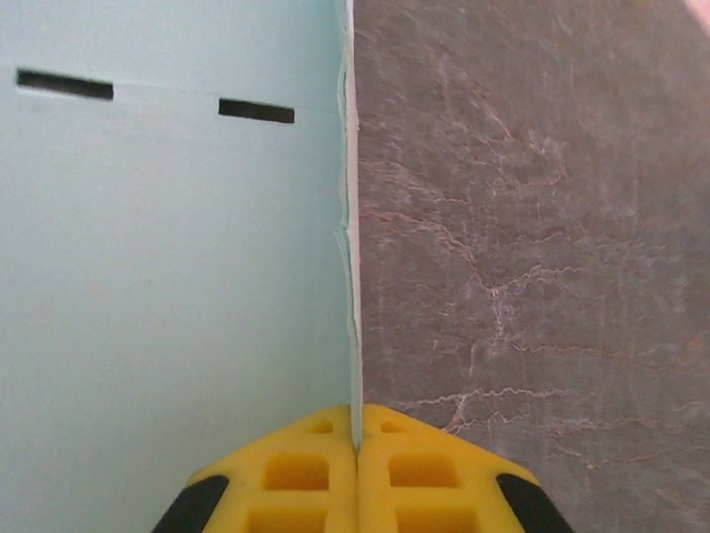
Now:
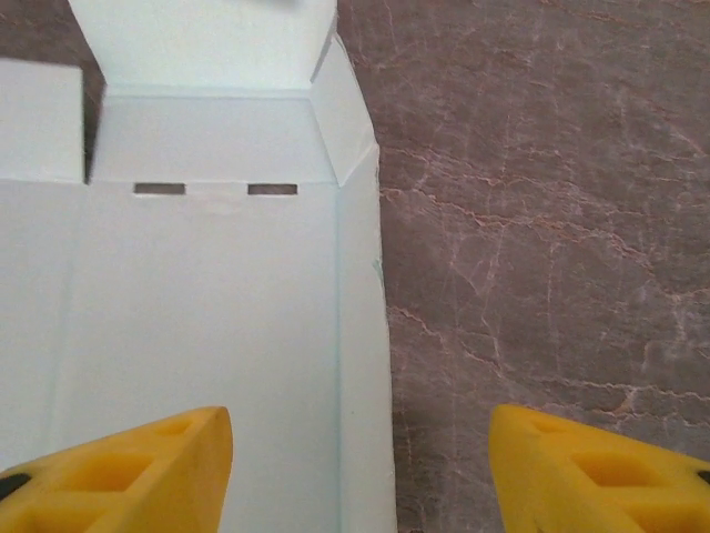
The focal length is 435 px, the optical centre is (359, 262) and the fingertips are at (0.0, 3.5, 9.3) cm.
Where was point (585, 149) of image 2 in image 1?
[411, 123]
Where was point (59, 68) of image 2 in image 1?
out of view
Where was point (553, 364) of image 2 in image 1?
[387, 388]
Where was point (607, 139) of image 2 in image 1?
[432, 113]
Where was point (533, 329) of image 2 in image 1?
[367, 348]
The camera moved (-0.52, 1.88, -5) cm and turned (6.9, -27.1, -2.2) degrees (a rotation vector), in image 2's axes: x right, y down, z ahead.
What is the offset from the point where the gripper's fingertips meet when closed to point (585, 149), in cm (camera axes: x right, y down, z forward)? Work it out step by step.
Match in image 1: (411, 123)
Lens distortion: small
With the camera's turn undone = (411, 123) rotated by (-6.9, 27.1, 2.2) degrees = (651, 166)
Disparity in x = 651 - 585 = 66 px
Pixels from centre = 651 - 359 = 292 px
Depth = (focal length × move right - pixels from centre × move ahead) / disparity = (435 × (-0.52) - 292 × (-5)) / 66 = (-226.2 - (-1460)) / 66 = 1233.8 / 66 = 18.7 cm
Right of the camera = (x - centre x) × depth / focal length = (585 - 359) × 18.7 / 435 = 9.7 cm
Down from the camera = (y - centre y) × depth / focal length = (149 - 262) × 18.7 / 435 = -4.9 cm
From the fingertips = (right, down, depth) - fingertips = (9.7, -4.9, 18.7) - (0.0, 3.5, 9.3) = (9.7, -8.4, 9.4) cm
Would the fingertips close on that exact spot? no
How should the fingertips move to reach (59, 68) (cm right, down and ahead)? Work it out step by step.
Match in image 1: out of view, so can't triangulate
Estimated depth ≈ 16.6 cm
Right of the camera ≈ -11.6 cm
Down from the camera ≈ -7.5 cm
From the fingertips = (right, down, depth) - fingertips = (-11.6, -7.5, 16.6) - (0.0, 3.5, 9.3) = (-11.6, -11.0, 7.3) cm
Would the fingertips close on that exact spot? no
